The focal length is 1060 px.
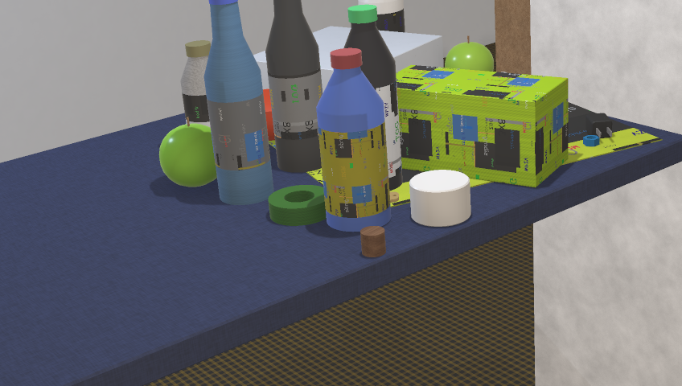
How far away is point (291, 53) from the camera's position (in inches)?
45.66

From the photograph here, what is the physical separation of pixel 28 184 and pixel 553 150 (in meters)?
0.61

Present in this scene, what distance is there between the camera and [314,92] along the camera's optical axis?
1.19m

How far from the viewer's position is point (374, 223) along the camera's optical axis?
1043mm

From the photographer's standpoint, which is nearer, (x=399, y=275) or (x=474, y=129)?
(x=399, y=275)

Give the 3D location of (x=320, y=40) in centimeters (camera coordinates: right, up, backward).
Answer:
(-2.9, 21.3, -147.3)

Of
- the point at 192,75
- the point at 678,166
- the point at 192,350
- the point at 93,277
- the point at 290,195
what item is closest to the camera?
the point at 192,350

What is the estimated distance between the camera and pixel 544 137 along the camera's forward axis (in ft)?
3.65

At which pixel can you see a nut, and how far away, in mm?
(591, 141), 1211 mm

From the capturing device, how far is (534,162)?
110.1 cm

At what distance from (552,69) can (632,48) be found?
0.18 m

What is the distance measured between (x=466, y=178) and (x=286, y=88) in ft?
0.80

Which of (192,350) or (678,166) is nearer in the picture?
(192,350)

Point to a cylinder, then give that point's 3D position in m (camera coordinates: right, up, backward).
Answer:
(440, 198), at (0.097, -0.005, -1.028)

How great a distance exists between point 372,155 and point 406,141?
16.7 cm

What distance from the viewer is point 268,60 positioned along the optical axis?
1179 millimetres

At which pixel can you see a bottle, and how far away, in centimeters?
(236, 111), 109.7 centimeters

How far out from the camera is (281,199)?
1.09 metres

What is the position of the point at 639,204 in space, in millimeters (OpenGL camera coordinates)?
(501, -20, -1769)

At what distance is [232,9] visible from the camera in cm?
107.6
